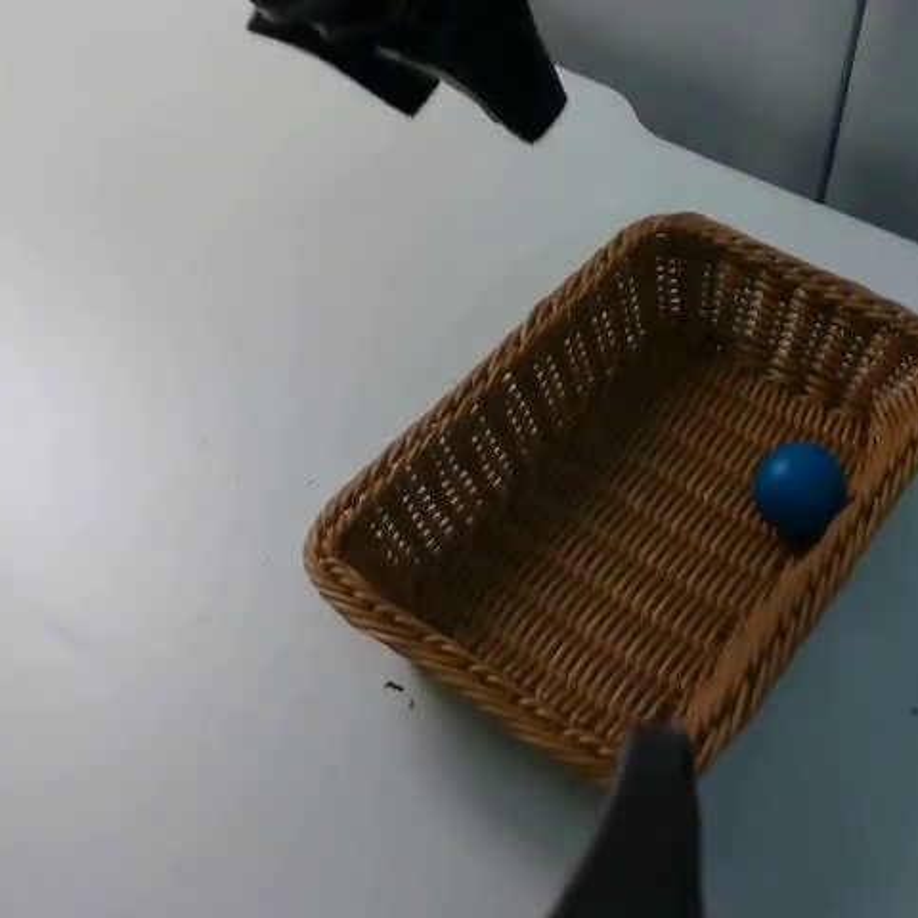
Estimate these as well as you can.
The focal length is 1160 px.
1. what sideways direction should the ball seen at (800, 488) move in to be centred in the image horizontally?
Left
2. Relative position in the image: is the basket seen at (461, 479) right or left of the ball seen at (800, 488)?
Left
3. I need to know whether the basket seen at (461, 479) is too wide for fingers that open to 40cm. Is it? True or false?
False
